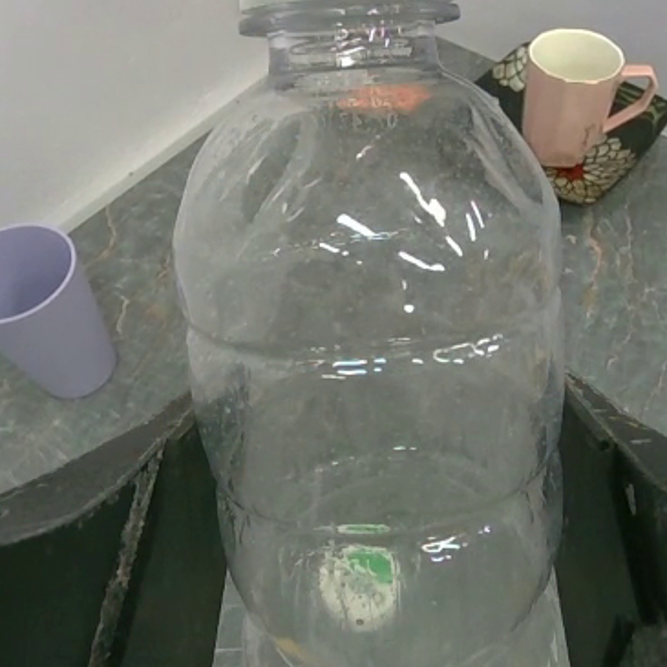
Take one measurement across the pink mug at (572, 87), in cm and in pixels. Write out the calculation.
Physical size ≈ 10.9 cm
Edge pixels: (534, 41), (607, 129)
Apparent size = √((607 − 534)² + (129 − 41)²) = 114 px
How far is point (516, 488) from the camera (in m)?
0.102
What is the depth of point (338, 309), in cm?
9.0
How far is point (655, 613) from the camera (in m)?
0.084
